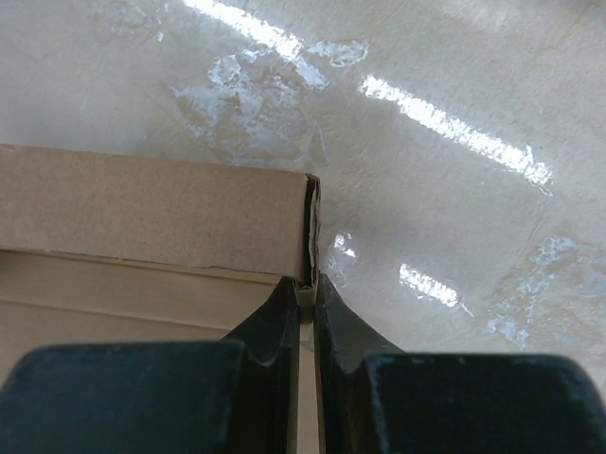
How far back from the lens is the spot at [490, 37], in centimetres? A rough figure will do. Maybe 19cm.
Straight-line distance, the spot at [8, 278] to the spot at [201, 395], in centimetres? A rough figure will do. Roughly 26cm in a straight line.
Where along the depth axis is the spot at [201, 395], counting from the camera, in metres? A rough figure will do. 0.03m.
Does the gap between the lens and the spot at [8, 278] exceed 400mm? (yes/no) No
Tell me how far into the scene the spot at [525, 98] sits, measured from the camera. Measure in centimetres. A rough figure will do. Estimated at 19cm.
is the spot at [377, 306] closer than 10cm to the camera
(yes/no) No
